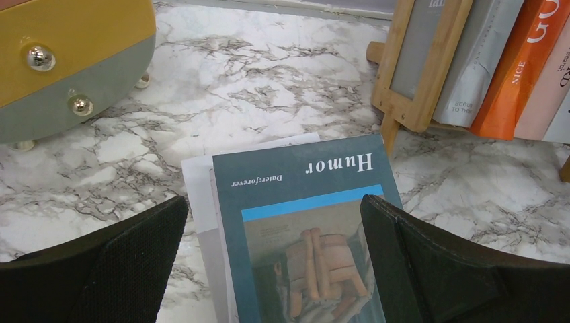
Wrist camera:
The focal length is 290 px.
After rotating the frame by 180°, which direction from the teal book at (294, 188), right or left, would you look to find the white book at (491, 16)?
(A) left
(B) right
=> A
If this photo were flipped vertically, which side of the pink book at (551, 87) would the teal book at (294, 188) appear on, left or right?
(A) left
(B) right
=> A
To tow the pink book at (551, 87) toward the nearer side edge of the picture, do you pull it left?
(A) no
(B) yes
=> A
